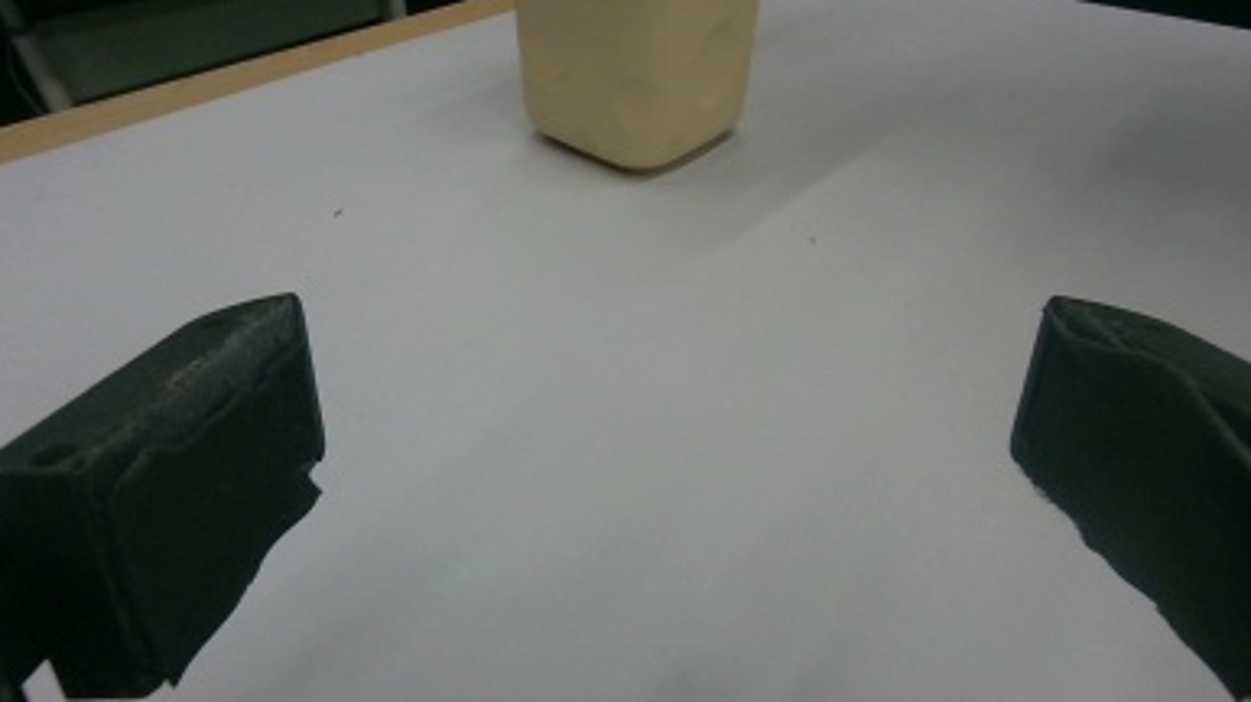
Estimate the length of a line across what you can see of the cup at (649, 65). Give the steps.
Real span ≈ 9.7 cm
Opposite edges: (521, 65), (748, 65)
Span in the image = 748 − 521 = 227 px
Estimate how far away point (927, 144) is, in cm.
33.1
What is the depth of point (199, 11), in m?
1.416
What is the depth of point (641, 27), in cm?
25.6
